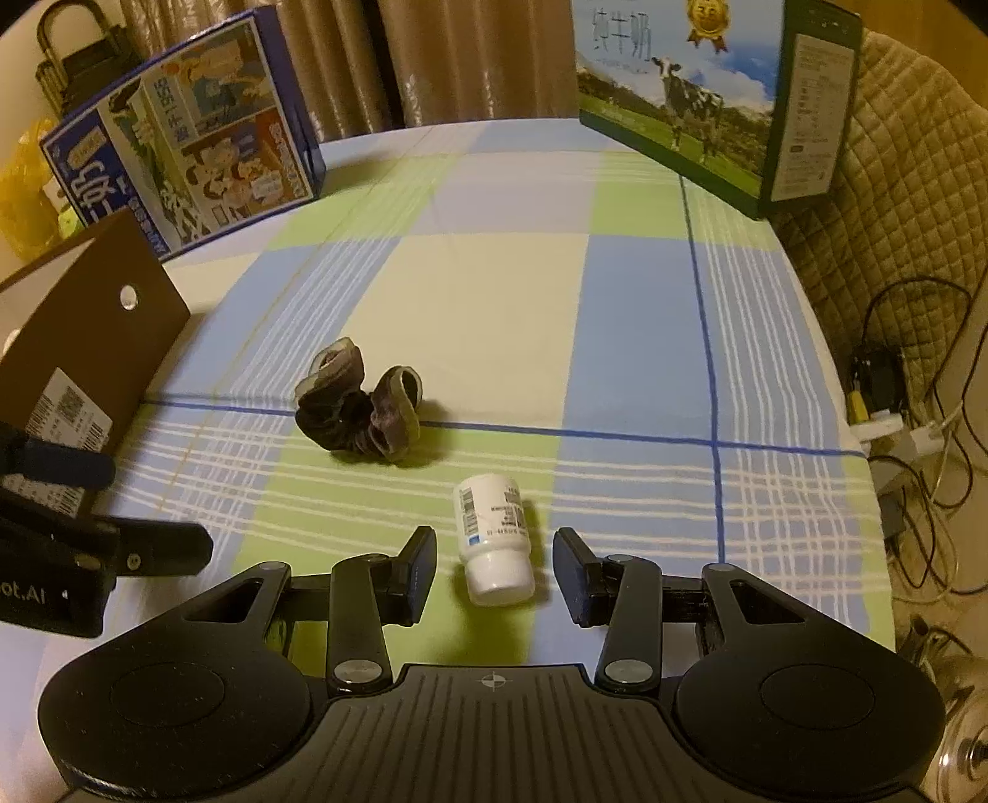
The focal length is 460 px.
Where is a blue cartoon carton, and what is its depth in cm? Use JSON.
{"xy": [184, 142], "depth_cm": 31.4}
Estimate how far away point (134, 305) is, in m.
0.26
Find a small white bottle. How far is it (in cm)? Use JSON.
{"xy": [494, 541], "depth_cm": 16.5}
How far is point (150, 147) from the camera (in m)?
0.30
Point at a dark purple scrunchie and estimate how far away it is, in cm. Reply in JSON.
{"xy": [362, 410], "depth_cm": 20.6}
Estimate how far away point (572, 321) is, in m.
0.26
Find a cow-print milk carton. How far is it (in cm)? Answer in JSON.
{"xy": [709, 92], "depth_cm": 27.0}
